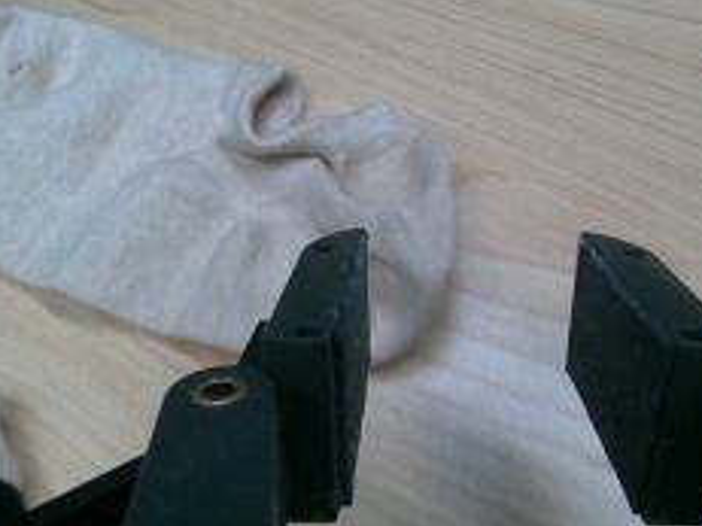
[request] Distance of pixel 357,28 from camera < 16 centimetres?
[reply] nope
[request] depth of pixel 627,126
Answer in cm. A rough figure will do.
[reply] 17 centimetres
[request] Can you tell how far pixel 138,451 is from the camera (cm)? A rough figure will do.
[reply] 14 centimetres
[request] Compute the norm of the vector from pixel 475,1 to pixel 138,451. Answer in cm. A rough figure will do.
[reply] 16 centimetres
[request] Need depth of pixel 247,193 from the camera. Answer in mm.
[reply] 170 millimetres
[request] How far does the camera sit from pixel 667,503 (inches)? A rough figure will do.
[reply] 3 inches
